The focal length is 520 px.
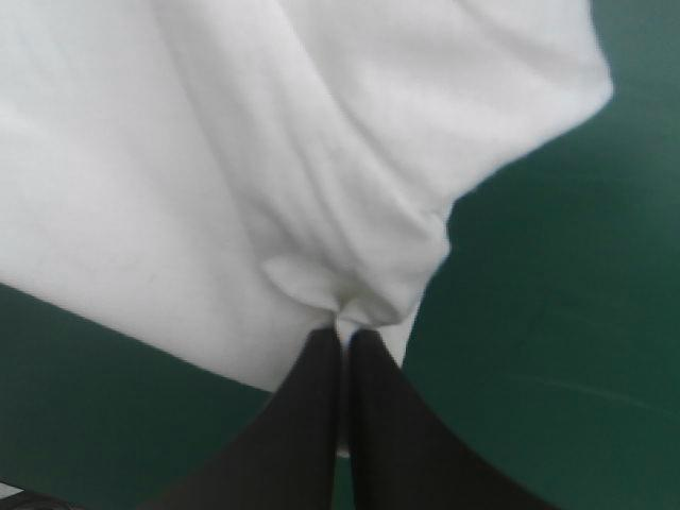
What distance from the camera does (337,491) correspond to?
18.0 centimetres

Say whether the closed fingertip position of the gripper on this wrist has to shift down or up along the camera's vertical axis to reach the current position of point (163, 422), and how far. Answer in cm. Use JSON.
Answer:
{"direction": "down", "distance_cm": 3.4}

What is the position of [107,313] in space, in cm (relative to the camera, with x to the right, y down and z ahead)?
(-6.3, 2.3, 14.4)

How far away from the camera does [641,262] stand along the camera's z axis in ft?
0.408

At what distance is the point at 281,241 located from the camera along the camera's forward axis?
0.128 metres

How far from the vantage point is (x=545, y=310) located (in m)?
0.135

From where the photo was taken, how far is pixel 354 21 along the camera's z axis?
0.108 meters

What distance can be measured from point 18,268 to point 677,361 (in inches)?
6.83

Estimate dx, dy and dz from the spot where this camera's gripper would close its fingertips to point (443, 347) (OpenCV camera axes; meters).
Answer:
(0.028, 0.001, 0.024)

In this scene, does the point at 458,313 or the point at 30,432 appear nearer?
the point at 458,313

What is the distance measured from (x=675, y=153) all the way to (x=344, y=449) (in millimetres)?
95

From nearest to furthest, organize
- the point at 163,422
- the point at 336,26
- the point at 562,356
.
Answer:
the point at 336,26 → the point at 562,356 → the point at 163,422

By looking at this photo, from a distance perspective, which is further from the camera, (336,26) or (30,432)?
(30,432)

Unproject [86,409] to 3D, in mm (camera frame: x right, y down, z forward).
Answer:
(-89, 64, 188)

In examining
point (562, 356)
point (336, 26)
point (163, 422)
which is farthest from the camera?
point (163, 422)

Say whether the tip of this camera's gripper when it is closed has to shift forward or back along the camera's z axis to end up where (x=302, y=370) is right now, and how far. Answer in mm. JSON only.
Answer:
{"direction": "back", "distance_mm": 25}

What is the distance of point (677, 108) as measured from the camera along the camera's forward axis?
108 millimetres

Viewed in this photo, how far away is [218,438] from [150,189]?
9.4 centimetres

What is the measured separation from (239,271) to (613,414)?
0.110m

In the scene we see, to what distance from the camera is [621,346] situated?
136mm

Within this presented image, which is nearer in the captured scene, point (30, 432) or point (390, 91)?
point (390, 91)

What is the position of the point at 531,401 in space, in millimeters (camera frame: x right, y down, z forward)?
(54, 48, 149)

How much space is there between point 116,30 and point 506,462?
0.525ft

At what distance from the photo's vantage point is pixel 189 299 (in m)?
0.142

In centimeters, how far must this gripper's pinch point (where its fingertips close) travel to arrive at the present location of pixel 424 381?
4.1

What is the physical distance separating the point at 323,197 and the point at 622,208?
6.7cm

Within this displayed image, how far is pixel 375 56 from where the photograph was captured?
10.9 cm
